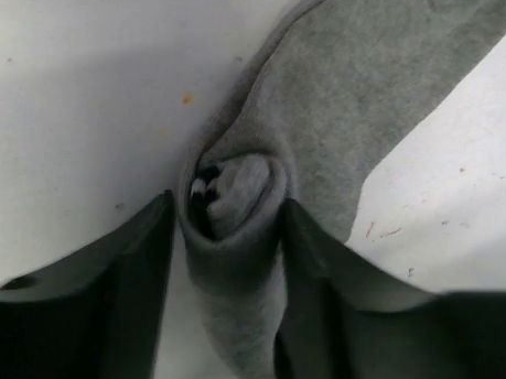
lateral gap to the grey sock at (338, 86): Right by 41 mm.
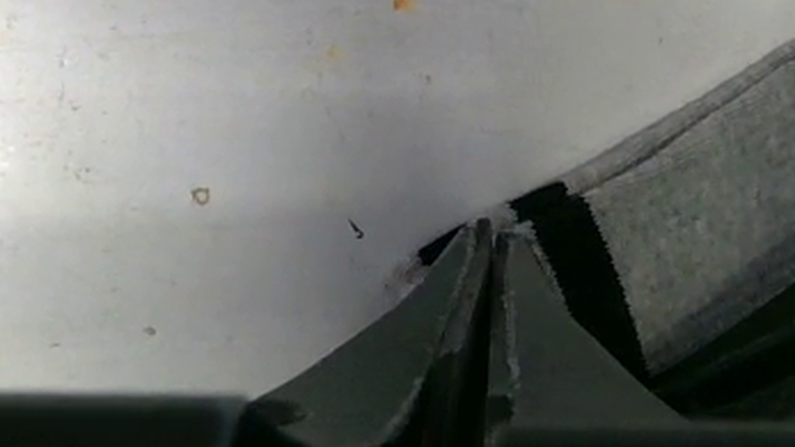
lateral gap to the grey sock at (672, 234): Right by 34 mm.
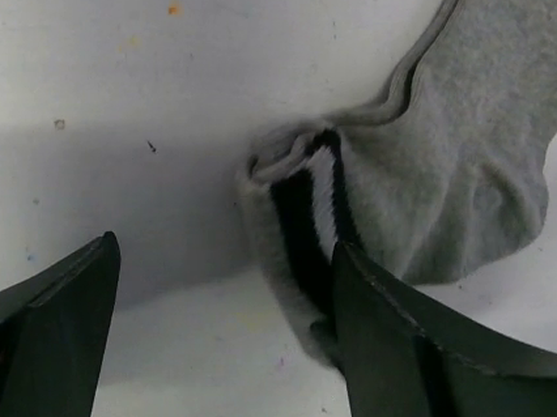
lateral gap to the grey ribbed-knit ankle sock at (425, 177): Right by 68 mm.
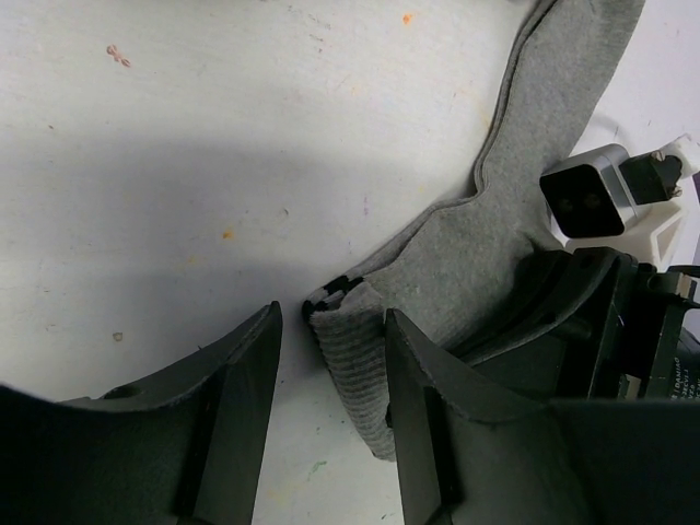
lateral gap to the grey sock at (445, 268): Right by 50 mm.
